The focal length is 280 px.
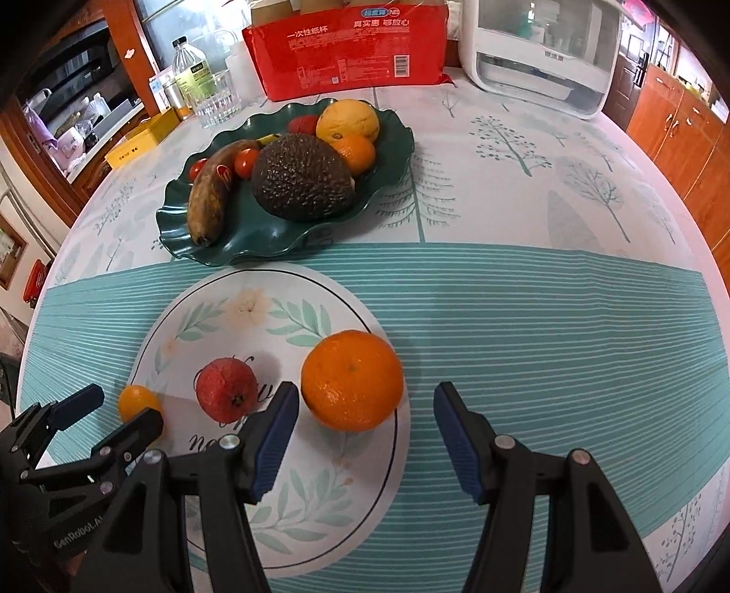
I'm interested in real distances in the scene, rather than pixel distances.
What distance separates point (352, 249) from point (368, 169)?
69 millimetres

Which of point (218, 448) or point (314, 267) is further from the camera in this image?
point (314, 267)

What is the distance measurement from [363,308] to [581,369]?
5.63 inches

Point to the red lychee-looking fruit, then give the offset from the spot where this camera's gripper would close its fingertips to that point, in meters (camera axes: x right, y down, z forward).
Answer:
[227,390], offset (-0.068, 0.000, -0.010)

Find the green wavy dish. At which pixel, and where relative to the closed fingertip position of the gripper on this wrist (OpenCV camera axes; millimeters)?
(183, 228), offset (-155, -108, 61)

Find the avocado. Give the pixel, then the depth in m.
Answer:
(304, 183), 0.149 m

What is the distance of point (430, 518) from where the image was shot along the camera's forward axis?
0.109 m

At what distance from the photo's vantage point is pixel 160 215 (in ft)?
0.627

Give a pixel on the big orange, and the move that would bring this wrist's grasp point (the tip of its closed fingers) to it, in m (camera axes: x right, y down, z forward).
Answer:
(352, 381), offset (-0.006, -0.009, -0.020)

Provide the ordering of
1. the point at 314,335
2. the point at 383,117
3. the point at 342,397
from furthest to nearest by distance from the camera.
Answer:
the point at 383,117
the point at 314,335
the point at 342,397

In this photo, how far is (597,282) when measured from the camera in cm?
15.4

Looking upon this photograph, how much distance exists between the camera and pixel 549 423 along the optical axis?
122 mm

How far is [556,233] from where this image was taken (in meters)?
0.175

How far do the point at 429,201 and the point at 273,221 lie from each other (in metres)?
0.120

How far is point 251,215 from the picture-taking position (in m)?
0.200

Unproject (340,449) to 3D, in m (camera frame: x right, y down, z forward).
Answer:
(-0.013, 0.069, 0.130)

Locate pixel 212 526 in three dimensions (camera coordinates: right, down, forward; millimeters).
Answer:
(-34, 47, 41)

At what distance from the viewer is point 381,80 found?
0.312 m

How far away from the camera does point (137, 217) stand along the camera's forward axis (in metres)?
0.246

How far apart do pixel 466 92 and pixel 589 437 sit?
45.1 centimetres

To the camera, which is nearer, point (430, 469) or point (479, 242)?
point (430, 469)
